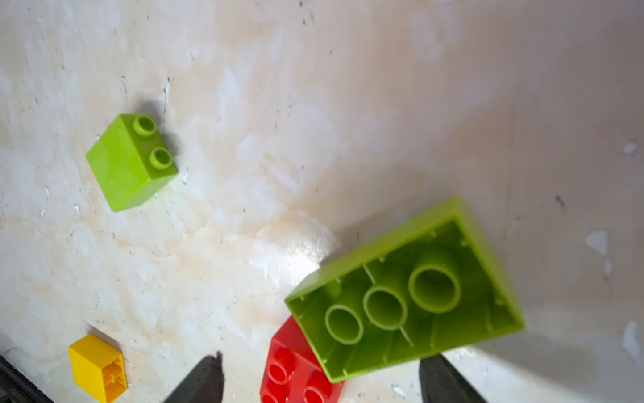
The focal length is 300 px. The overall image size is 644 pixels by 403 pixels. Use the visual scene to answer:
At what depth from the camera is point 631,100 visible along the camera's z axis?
0.074m

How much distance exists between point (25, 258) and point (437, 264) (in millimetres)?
331

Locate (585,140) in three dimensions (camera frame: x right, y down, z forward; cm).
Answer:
(6.9, -1.5, 7.9)

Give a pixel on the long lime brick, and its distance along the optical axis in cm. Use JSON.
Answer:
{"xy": [405, 289], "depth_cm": 8.6}

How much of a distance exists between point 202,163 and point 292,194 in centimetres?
4.9

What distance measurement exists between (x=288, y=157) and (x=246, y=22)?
5.0 cm

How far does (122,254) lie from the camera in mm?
185

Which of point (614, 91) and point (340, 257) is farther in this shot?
point (340, 257)

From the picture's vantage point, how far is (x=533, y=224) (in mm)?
88

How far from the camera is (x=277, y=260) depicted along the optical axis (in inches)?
5.24

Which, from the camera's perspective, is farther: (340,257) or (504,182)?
(340,257)

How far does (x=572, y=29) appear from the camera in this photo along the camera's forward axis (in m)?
0.075

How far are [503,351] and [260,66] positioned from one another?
0.418 feet

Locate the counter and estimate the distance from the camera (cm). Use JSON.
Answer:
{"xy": [366, 81], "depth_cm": 9.9}

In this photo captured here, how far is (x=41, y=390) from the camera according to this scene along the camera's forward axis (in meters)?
0.308

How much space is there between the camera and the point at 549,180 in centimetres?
8.4

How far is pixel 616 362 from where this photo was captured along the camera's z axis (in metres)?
0.087

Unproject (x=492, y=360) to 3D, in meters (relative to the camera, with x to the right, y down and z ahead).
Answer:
(0.058, 0.050, 0.102)

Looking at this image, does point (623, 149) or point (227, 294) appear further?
point (227, 294)
